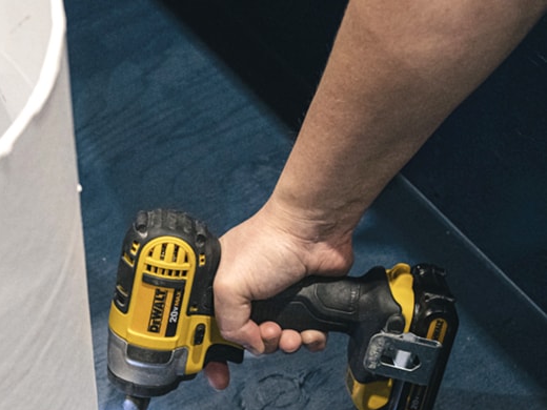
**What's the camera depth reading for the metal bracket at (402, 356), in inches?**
around 38.1 inches

